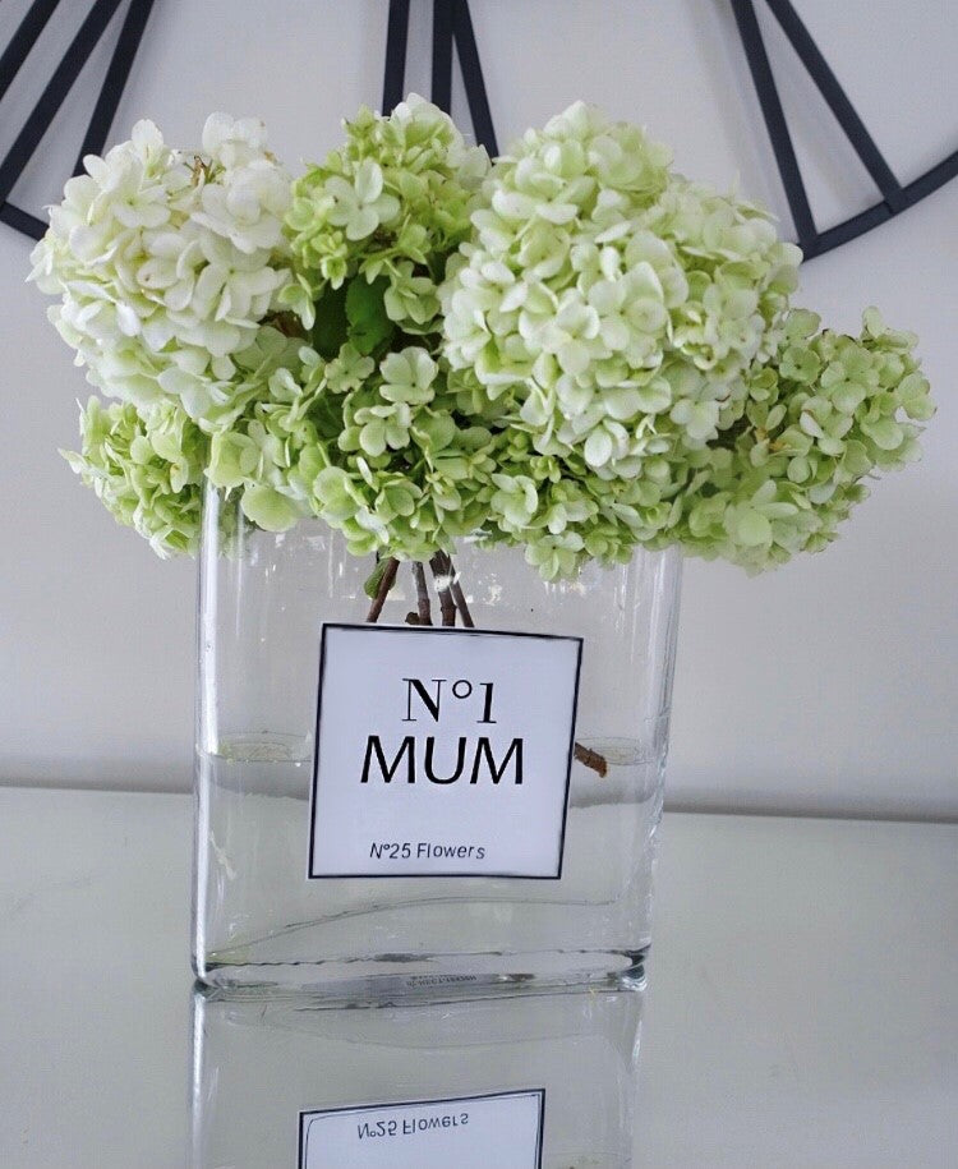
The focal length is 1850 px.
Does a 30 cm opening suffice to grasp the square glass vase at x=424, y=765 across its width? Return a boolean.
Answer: true
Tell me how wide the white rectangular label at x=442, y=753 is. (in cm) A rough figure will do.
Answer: My estimate is 9 cm.
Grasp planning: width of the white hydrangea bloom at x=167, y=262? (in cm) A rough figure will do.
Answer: Something like 9 cm.
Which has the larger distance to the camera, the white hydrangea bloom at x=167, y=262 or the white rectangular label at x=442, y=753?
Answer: The white rectangular label, it's more distant.
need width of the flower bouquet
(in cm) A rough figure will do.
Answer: Just about 27 cm.
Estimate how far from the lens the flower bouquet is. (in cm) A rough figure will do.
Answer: 57 cm.
